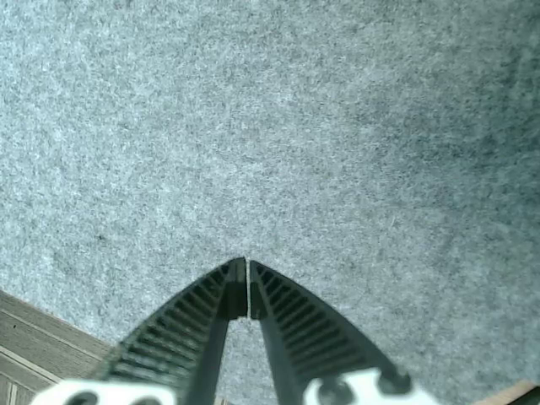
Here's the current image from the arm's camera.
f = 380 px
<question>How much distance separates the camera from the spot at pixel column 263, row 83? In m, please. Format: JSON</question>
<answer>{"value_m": 0.223}</answer>
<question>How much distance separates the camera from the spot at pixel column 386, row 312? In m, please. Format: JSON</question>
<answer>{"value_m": 0.218}</answer>
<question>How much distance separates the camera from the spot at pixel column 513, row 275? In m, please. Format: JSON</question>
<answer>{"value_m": 0.195}</answer>
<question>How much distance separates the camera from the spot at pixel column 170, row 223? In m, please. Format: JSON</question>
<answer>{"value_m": 0.256}</answer>
